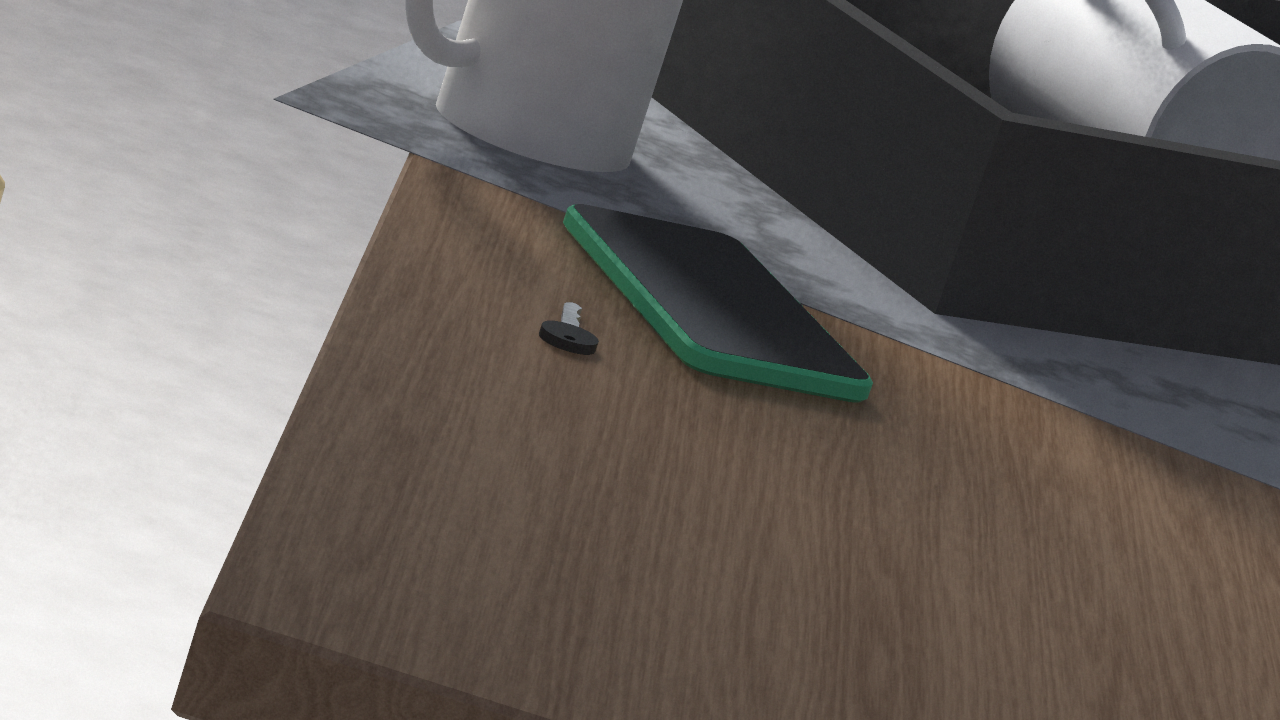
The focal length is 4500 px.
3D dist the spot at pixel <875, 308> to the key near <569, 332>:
0.19 metres
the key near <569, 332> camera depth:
1.44 metres
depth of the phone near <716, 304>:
1.50 metres
